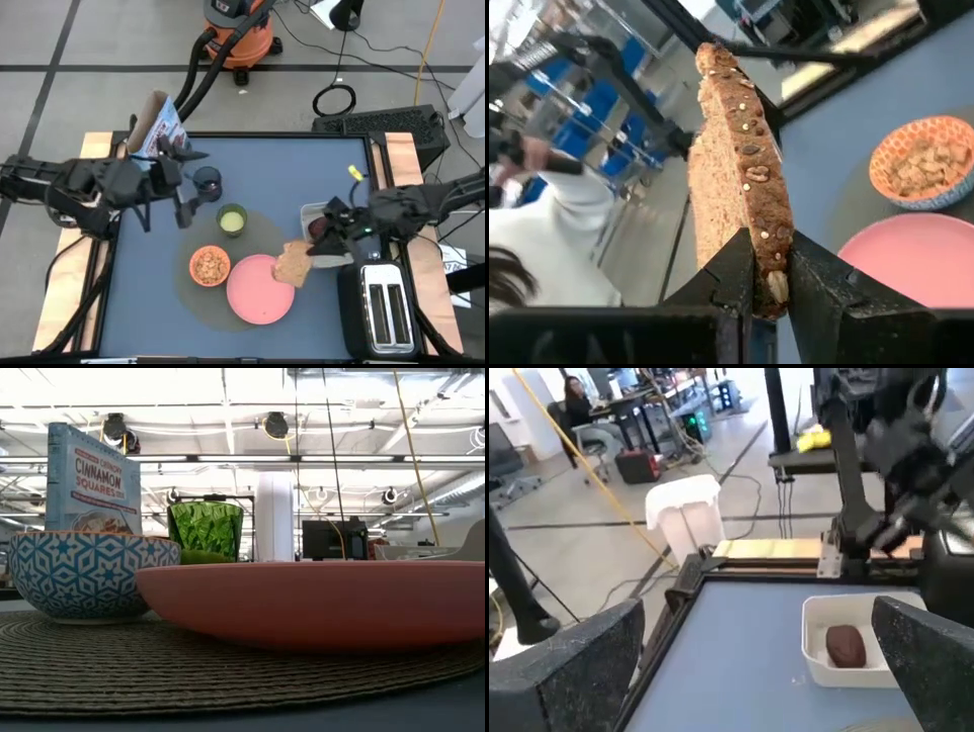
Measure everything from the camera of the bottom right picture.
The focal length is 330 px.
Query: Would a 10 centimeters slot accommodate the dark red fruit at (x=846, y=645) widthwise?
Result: Yes.
